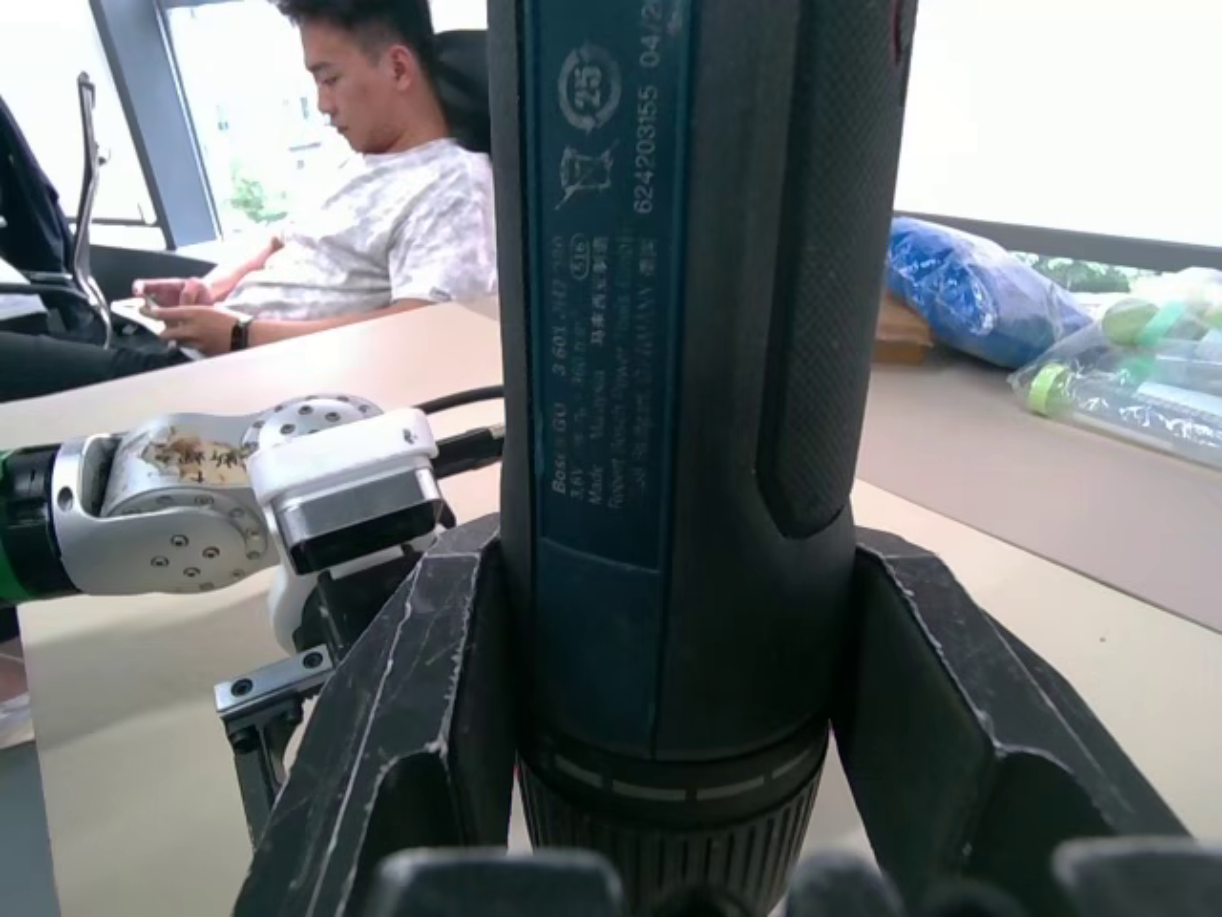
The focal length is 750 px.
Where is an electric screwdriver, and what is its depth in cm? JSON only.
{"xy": [694, 153], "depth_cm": 5.6}
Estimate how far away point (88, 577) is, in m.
0.26
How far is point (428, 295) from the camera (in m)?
1.11
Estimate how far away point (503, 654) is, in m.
0.08
